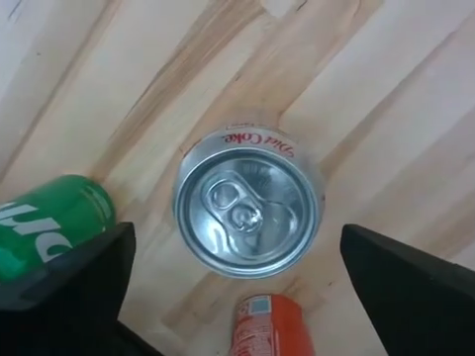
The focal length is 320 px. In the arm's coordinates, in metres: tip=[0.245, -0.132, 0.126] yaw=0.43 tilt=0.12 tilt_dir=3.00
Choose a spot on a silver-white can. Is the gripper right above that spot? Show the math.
Silver-white can: at (249, 198)
Going straight down, the gripper lands at: (239, 221)
Gap right in the picture ≈ 0.003 m
Gap up in the picture ≈ 0.009 m
Picture right, in the arm's axes = (cos(yaw), sin(yaw)) = (cos(0.43), sin(0.43)) = (0.909, 0.417)
Picture up, in the arm's axes = (-sin(yaw), cos(yaw)) = (-0.417, 0.909)
Move = gap right · picture right + gap up · picture up = 0.003 · (0.909, 0.417) + 0.009 · (-0.417, 0.909) = (-0.001, 0.009) m
New position = tip + move = (0.245, -0.132) + (-0.001, 0.009) = (0.244, -0.123) m
Length of the move = √((-0.001)² + 0.009²) = 0.009 m
Lined up (within 0.02 m)? 0.009 < 0.02, so yes
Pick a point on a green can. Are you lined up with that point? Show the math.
Green can: at (21, 233)
Going straight down, the gripper lands at: (239, 221)
Gap right in the picture ≈ -0.116 m
Gap up in the picture ≈ -0.026 m
Picture right, in the arm's axes = (cos(yaw), sin(yaw)) = (cos(0.43), sin(0.43)) = (0.909, 0.417)
Picture up, in the arm's axes = (-sin(yaw), cos(yaw)) = (-0.417, 0.909)
Move = gap right · picture right + gap up · picture up = -0.116 · (0.909, 0.417) + (-0.026) · (-0.417, 0.909) = (-0.095, -0.072) m
New position = tip + move = (0.245, -0.132) + (-0.095, -0.072) = (0.150, -0.204) m
Length of the move = √((-0.095)² + (-0.072)²) = 0.119 m
Lined up (within 0.02 m)? 0.119 ≥ 0.02, so no
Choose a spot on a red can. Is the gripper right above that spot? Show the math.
Red can: at (269, 326)
Going straight down, the gripper lands at: (239, 221)
Gap right in the picture ≈ 0.023 m
Gap up in the picture ≈ -0.118 m
Picture right, in the arm's axes = (cos(yaw), sin(yaw)) = (cos(0.43), sin(0.43)) = (0.909, 0.417)
Picture up, in the arm's axes = (-sin(yaw), cos(yaw)) = (-0.417, 0.909)
Move = gap right · picture right + gap up · picture up = 0.023 · (0.909, 0.417) + (-0.118) · (-0.417, 0.909) = (0.070, -0.098) m
New position = tip + move = (0.245, -0.132) + (0.070, -0.098) = (0.315, -0.230) m
Length of the move = √(0.070² + (-0.098)²) = 0.120 m
Lined up (within 0.02 m)? 0.120 ≥ 0.02, so no
